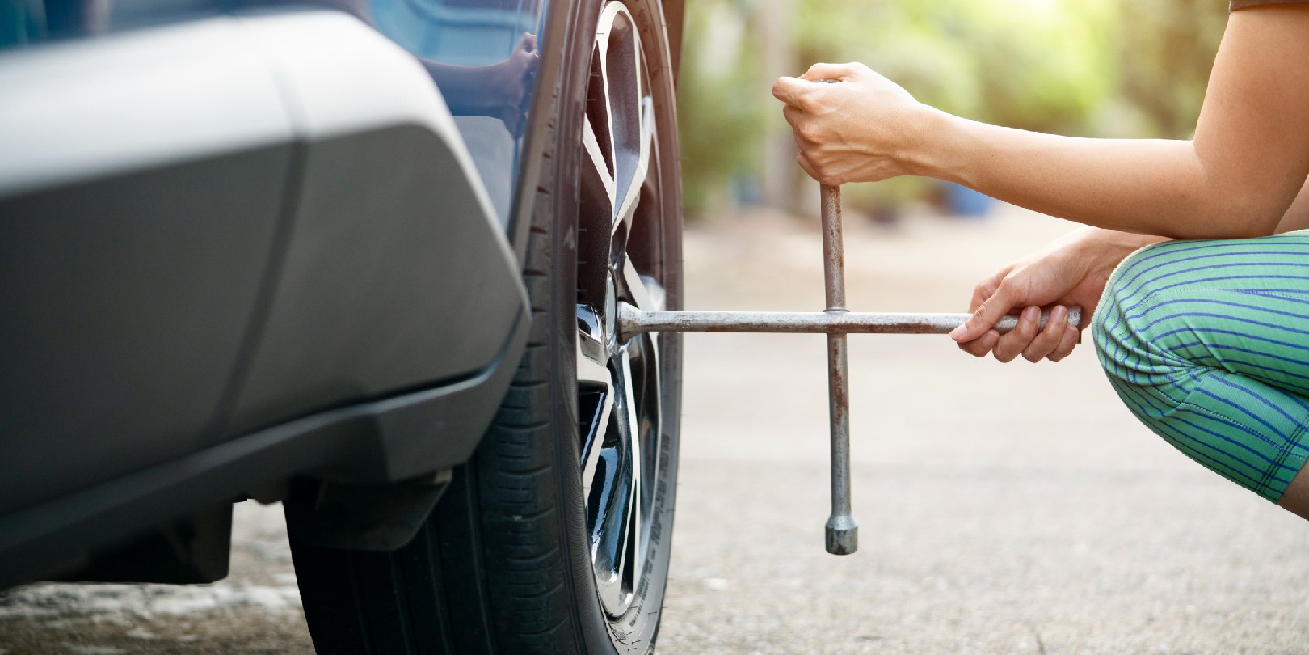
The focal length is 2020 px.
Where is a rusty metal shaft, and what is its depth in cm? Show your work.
Position in the image: (836, 350)
Endpoints: (620, 303), (1080, 323)
Size in the image = √((1080 − 620)² + (323 − 303)²) = 460 px
True size ≈ 33.9 cm
Distance from the camera = focal length × true size ÷ size in the image = 2020 × 33.9 ÷ 460 = 148.9 cm
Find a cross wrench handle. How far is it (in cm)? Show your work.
Position in the image: (836, 382)
Endpoints: (831, 188), (842, 555)
Size in the image = √((842 − 831)² + (555 − 188)²) = 367 px
True size ≈ 27.1 cm
Distance from the camera = focal length × true size ÷ size in the image = 2020 × 27.1 ÷ 367 = 149.2 cm
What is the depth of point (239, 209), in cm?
99.6
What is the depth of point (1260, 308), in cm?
135.8
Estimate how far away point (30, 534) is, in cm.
97.2
